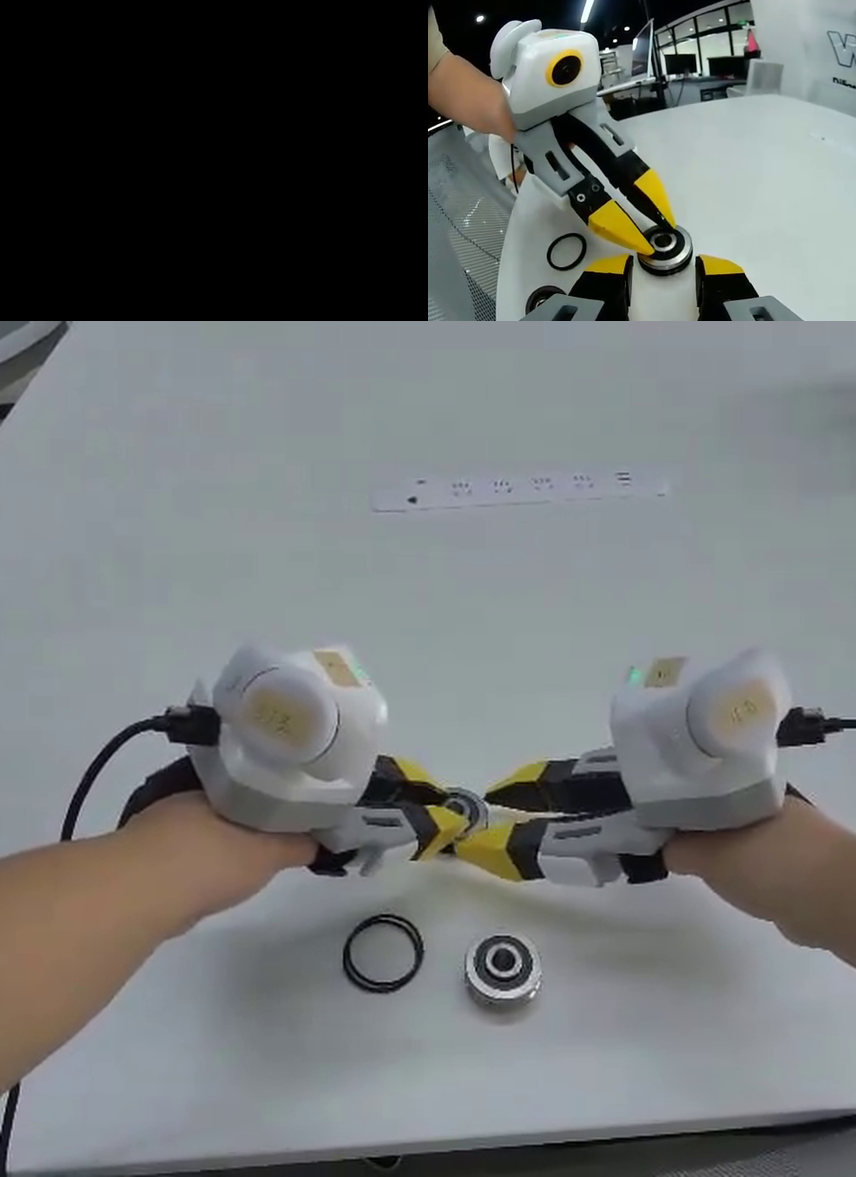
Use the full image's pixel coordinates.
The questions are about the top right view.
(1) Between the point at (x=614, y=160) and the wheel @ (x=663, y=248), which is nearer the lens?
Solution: the wheel @ (x=663, y=248)
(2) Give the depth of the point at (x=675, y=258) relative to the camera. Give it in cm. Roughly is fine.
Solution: 11 centimeters
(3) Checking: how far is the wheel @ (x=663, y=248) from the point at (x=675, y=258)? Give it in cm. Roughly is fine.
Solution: 1 centimeter
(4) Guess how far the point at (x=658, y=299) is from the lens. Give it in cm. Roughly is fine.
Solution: 10 centimeters
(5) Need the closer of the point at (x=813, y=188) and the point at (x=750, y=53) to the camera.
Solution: the point at (x=813, y=188)
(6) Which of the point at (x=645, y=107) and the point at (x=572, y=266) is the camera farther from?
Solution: the point at (x=645, y=107)
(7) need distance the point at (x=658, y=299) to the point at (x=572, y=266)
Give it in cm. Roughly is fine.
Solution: 8 centimeters
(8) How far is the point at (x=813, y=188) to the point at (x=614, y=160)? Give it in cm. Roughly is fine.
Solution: 23 centimeters
